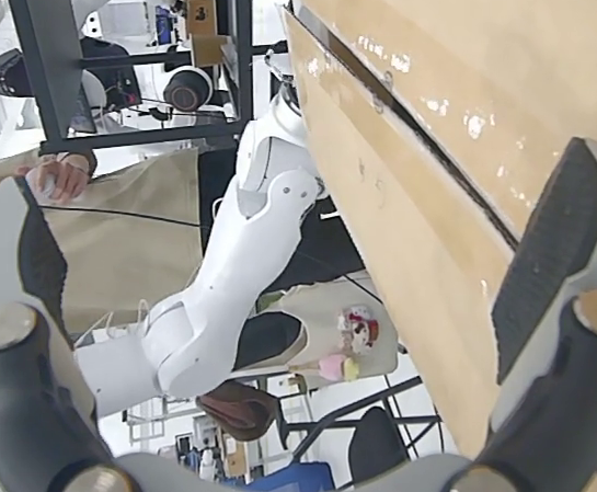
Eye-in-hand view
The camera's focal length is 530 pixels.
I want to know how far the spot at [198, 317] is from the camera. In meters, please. 0.639
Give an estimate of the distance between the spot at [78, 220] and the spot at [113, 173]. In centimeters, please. 11.0
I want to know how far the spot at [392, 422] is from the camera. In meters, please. 1.372
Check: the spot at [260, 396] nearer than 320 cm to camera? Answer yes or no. Yes
